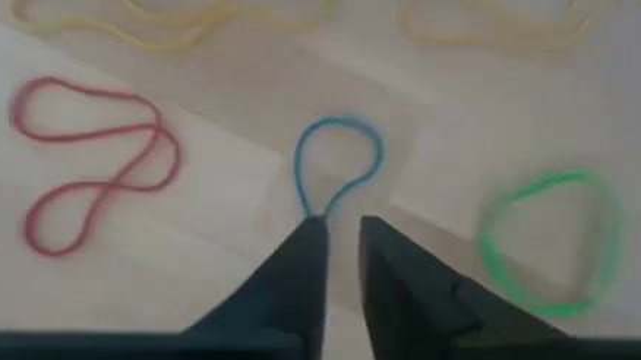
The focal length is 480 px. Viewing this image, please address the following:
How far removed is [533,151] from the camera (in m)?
0.212

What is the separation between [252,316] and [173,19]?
0.187 meters

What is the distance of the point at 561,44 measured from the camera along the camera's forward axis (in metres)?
0.221

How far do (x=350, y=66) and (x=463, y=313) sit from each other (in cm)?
16.4

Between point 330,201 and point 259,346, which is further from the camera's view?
point 330,201

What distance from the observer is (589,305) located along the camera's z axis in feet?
0.662

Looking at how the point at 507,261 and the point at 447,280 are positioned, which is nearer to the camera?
the point at 447,280

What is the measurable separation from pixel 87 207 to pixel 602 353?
20.2 centimetres

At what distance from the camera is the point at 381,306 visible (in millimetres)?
89

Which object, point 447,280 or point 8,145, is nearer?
point 447,280

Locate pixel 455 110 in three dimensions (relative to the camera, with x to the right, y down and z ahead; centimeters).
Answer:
(6.0, -3.1, 21.3)

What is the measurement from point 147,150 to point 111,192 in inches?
0.93

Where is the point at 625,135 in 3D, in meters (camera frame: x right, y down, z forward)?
(0.134, -0.020, 0.215)

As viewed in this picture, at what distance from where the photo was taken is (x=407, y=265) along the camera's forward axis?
0.269ft

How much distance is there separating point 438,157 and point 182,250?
0.116 m

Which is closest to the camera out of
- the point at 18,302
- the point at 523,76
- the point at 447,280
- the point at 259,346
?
the point at 259,346

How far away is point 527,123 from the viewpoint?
0.214 m

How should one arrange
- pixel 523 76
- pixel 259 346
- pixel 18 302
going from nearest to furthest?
1. pixel 259 346
2. pixel 18 302
3. pixel 523 76

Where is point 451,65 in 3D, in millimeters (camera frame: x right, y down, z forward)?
(59, -52, 217)

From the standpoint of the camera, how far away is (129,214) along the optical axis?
20.0cm

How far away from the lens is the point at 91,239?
0.197 meters

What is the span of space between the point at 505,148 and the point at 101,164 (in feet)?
0.577

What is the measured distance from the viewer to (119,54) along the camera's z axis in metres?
0.211
